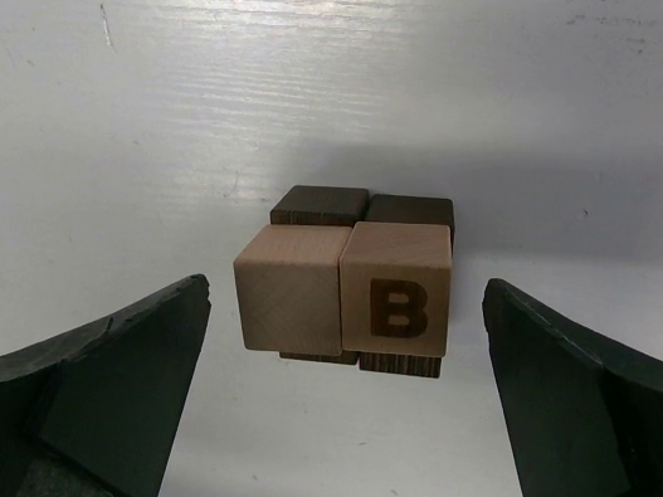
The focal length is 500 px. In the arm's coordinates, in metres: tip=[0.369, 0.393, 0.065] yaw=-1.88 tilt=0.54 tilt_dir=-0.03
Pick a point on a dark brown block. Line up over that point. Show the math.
Dark brown block: at (308, 205)
Where the gripper would land: (344, 290)
Error right in the picture ~ -0.016 m
Error up in the picture ~ 0.018 m
Picture right, in the arm's axes = (cos(yaw), sin(yaw)) = (cos(-1.88), sin(-1.88)) = (-0.304, -0.953)
Picture up, in the arm's axes = (-sin(yaw), cos(yaw)) = (0.953, -0.304)
Move = error right * picture right + error up * picture up = -0.016 * (-0.304, -0.953) + 0.018 * (0.953, -0.304) = (0.022, 0.010) m
New position = tip + move = (0.369, 0.393) + (0.022, 0.010) = (0.391, 0.403) m
Length of the move = sqrt(0.022**2 + 0.010**2) = 0.024 m
Lined up before moving (within 0.02 m)? 0.024 >= 0.02, so no
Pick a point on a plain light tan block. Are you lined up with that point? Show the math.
Plain light tan block: at (286, 269)
Where the gripper would land: (344, 290)
Error right in the picture ~ -0.014 m
Error up in the picture ~ 0.010 m
Picture right, in the arm's axes = (cos(yaw), sin(yaw)) = (cos(-1.88), sin(-1.88)) = (-0.304, -0.953)
Picture up, in the arm's axes = (-sin(yaw), cos(yaw)) = (0.953, -0.304)
Move = error right * picture right + error up * picture up = -0.014 * (-0.304, -0.953) + 0.010 * (0.953, -0.304) = (0.014, 0.010) m
New position = tip + move = (0.369, 0.393) + (0.014, 0.010) = (0.383, 0.403) m
Length of the move = sqrt(0.014**2 + 0.010**2) = 0.017 m
Lined up (within 0.02 m)? 0.017 < 0.02, so yes
